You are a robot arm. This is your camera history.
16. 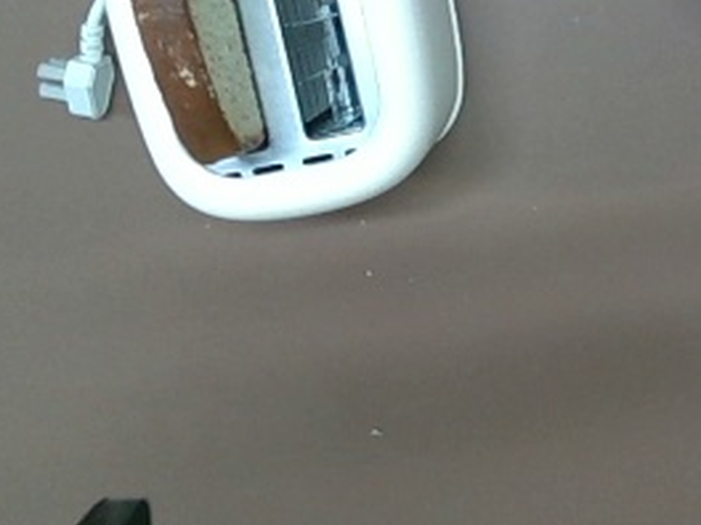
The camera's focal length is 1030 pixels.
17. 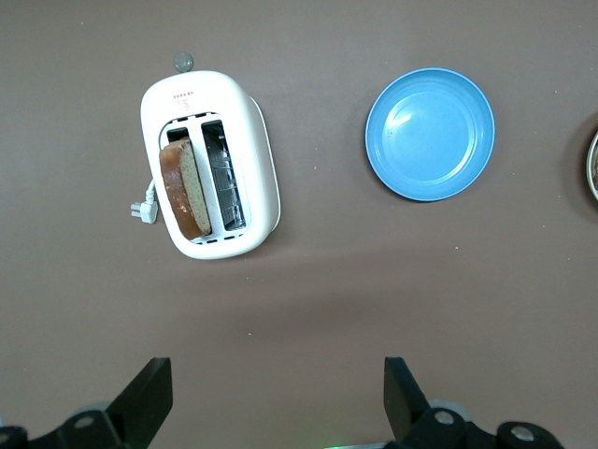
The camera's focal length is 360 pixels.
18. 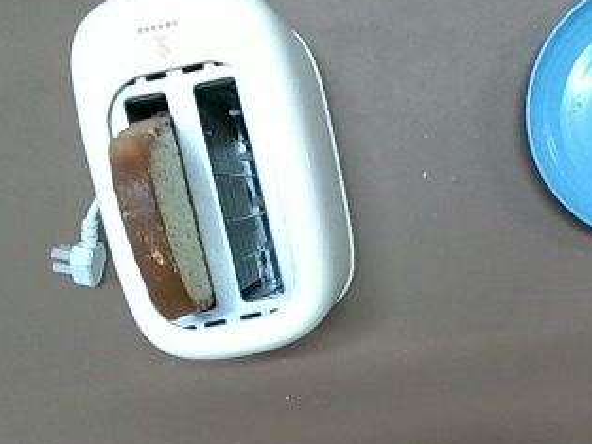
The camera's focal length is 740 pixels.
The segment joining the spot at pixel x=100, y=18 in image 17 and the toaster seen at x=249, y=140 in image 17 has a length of 353 millimetres.
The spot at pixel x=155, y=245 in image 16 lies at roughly 642 millimetres from the camera.
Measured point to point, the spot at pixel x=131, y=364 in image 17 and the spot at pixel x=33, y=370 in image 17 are 179 millimetres apart.
